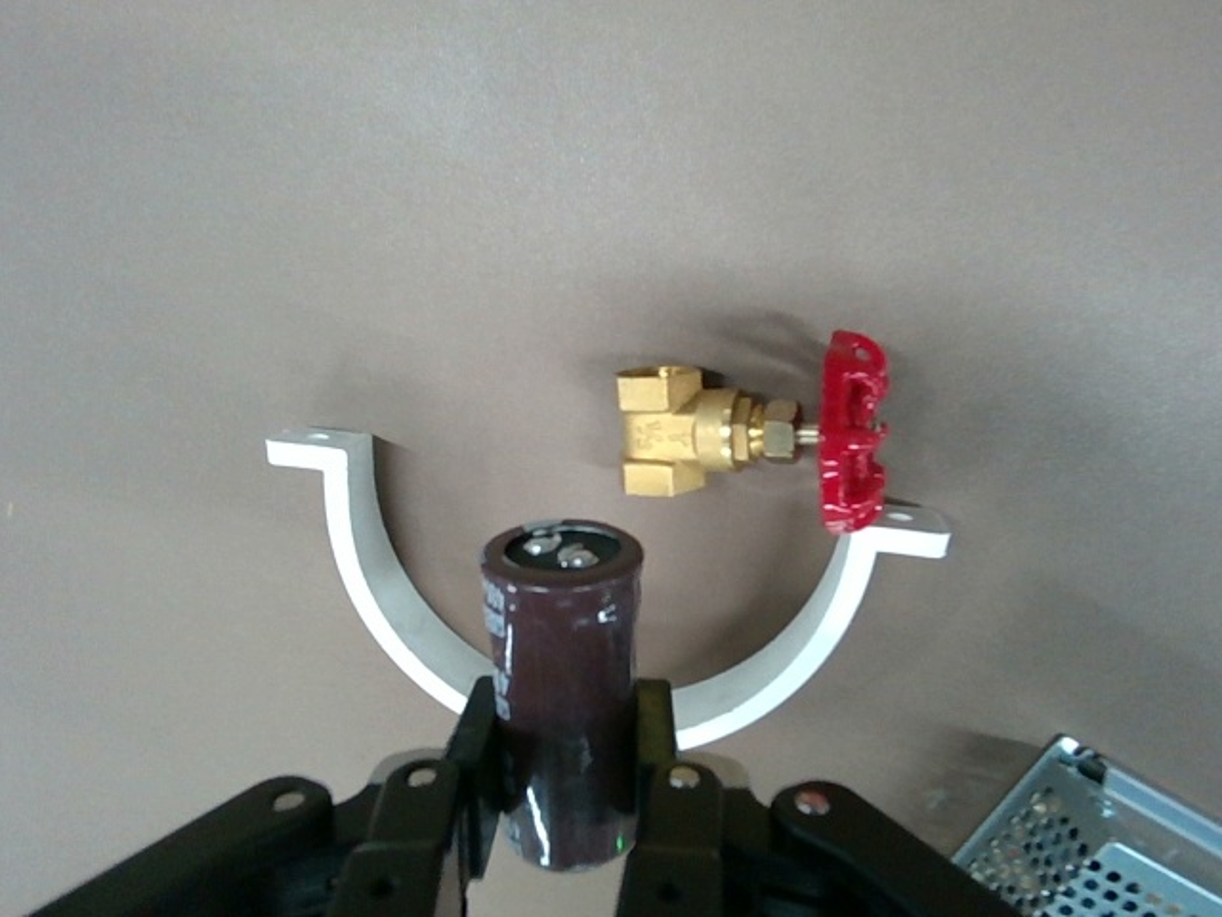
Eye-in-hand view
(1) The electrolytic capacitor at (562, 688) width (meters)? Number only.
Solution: 0.026
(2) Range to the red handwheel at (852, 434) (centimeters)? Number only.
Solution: 17.1
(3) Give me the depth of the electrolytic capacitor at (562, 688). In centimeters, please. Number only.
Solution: 13.3
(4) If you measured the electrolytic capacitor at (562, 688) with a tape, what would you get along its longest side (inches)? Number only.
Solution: 2.6
